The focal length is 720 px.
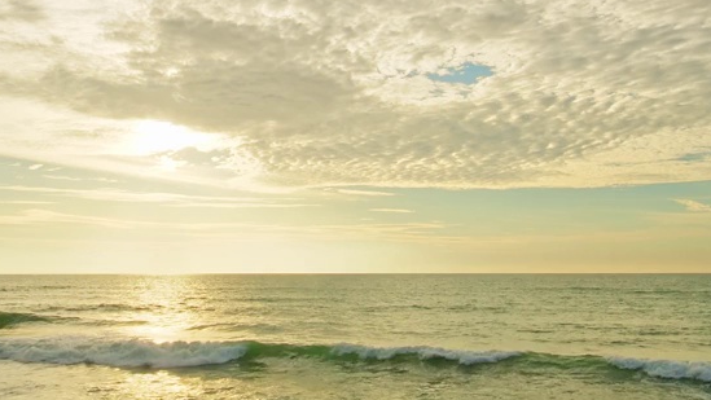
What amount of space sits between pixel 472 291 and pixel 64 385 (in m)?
62.5

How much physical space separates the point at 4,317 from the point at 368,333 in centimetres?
2118

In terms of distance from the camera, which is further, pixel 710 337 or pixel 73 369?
pixel 710 337

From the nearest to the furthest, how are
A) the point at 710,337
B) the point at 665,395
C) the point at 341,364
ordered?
the point at 665,395
the point at 341,364
the point at 710,337

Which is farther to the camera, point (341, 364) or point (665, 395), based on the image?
point (341, 364)

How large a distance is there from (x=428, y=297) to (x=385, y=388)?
1943 inches

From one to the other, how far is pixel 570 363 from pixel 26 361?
1915 cm

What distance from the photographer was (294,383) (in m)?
22.1

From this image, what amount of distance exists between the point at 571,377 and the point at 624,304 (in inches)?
1441

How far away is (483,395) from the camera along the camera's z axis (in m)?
20.9

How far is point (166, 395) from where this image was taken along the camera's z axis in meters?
19.8

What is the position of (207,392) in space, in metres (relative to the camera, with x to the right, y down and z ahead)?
(-4.21, 5.23, 20.27)

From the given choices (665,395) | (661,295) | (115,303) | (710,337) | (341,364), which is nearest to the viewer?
(665,395)

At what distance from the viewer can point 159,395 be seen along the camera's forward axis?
779 inches

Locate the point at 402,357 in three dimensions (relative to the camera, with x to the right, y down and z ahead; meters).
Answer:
(1.34, 5.49, 27.54)

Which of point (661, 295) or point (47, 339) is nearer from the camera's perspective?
point (47, 339)

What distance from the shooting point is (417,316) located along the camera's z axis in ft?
155

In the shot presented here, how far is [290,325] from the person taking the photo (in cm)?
4113

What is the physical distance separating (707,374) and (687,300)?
43898 mm

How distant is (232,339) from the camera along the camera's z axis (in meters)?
33.1

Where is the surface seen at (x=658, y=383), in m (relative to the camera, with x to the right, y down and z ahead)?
(8.16, 4.98, 23.27)

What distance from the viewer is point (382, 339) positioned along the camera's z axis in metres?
33.3

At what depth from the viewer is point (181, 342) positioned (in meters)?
28.1
